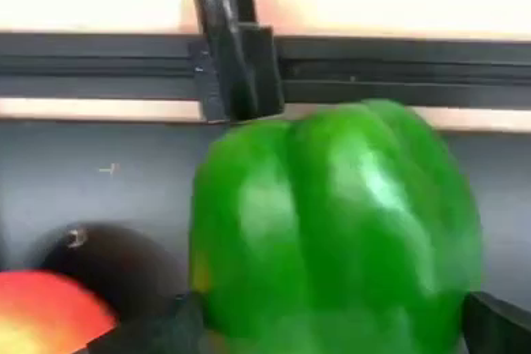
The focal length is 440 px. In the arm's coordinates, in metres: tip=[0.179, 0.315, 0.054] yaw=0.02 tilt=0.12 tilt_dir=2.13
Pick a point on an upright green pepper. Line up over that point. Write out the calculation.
Upright green pepper: at (334, 262)
Going straight down, the gripper lands at: (339, 315)
Offset right in the image ≈ -0.001 m
Offset up in the image ≈ 0.017 m
Image right, in the arm's axes = (cos(yaw), sin(yaw)) = (cos(0.02), sin(0.02)) = (1.000, 0.020)
Image up, in the arm's axes = (-sin(yaw), cos(yaw)) = (-0.020, 1.000)
Move = offset right · image right + offset up · image up = -0.001 · (1.000, 0.020) + 0.017 · (-0.020, 1.000) = (-0.001, 0.017) m
New position = tip + move = (0.179, 0.315) + (-0.001, 0.017) = (0.178, 0.332) m
Length of the move = √((-0.001)² + 0.017²) = 0.017 m
Lined up already (within 0.02 m)? 0.017 < 0.02, so yes
